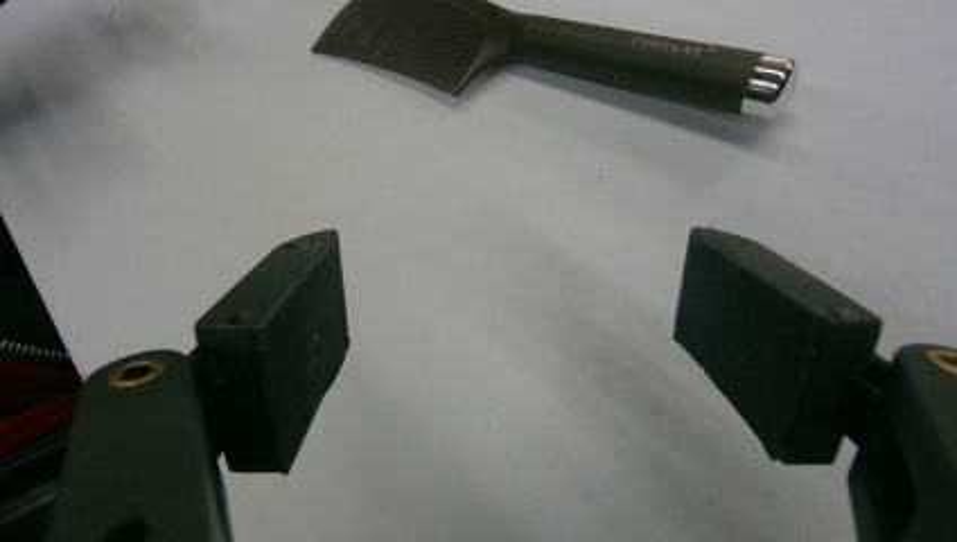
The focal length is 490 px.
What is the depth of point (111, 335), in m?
0.209
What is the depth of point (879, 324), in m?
0.067
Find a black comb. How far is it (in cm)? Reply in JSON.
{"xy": [434, 39], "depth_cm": 21.9}
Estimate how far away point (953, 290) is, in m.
0.122
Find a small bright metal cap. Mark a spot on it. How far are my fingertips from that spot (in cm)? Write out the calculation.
Where the fingertips would meet: pixel (516, 299), depth ≈ 11.2 cm
Small bright metal cap: pixel (768, 89), depth ≈ 14.7 cm
Forward = object depth − fingertip depth = 14.7 − 11.2 = 3.5 cm
Right of the fingertips ≈ 7.9 cm
Down from the fingertips ≈ -6.1 cm
Total distance = √(forward² + right² + down²) = √(3.5² + 7.9² + (-6.1)²) = 10.6 cm
